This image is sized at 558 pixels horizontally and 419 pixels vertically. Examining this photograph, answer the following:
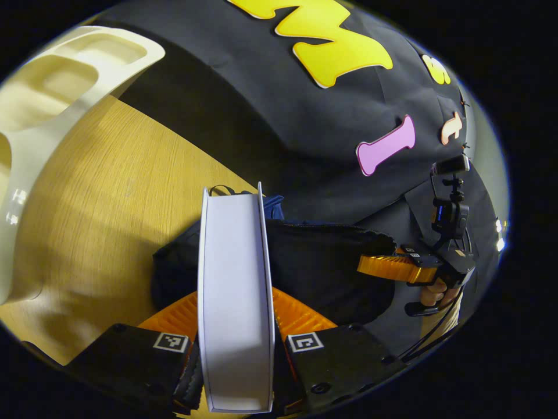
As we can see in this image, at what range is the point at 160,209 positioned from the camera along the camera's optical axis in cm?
24.4

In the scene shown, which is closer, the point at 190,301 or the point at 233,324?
the point at 233,324

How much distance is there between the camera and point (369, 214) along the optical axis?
87.8 centimetres

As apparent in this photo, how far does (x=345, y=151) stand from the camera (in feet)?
1.682

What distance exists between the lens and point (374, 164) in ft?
1.911

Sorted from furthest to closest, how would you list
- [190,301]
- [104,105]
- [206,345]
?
[104,105]
[190,301]
[206,345]

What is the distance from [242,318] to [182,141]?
1.370 feet

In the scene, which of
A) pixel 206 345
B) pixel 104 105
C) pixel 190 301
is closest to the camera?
pixel 206 345

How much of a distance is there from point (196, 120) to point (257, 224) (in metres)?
0.351

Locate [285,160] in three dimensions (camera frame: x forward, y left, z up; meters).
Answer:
(0.501, -0.021, 0.153)

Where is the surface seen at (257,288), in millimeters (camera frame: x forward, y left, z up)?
(95, 10, -50)

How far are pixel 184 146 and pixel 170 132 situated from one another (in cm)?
5.3

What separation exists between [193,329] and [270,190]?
1.809ft

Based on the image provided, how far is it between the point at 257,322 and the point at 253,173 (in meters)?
0.481

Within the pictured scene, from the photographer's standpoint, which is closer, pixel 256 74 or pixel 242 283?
pixel 242 283

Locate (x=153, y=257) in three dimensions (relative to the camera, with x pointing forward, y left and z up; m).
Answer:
(0.197, 0.166, -0.075)

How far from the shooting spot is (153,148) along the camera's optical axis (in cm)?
26.9

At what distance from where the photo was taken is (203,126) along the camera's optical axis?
13.69 inches

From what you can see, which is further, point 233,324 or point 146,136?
point 146,136

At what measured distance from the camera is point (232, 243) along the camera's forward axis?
0.348 ft

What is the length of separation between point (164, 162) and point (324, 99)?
39.8 cm

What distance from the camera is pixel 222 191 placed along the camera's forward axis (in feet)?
1.373

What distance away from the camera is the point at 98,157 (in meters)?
0.157
